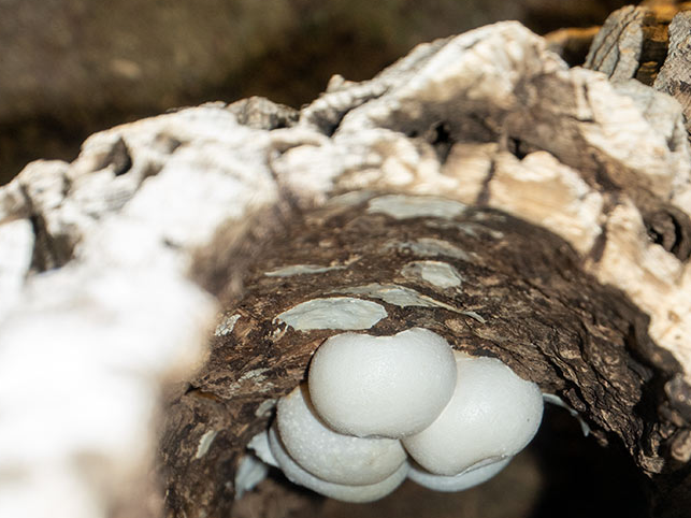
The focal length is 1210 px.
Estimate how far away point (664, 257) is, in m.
0.13
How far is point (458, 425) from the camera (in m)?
0.15
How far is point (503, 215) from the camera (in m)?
0.13
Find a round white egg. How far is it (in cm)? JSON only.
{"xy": [382, 382], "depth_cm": 14.5}
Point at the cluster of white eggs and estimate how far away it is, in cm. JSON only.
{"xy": [400, 416], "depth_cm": 14.8}
